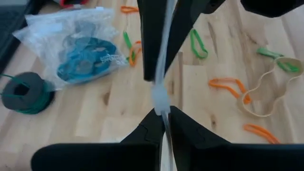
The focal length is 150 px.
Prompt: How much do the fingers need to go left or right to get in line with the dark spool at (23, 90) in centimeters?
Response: 23.0 centimeters to the left.

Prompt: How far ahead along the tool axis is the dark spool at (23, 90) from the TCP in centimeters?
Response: 14.3 centimeters forward.

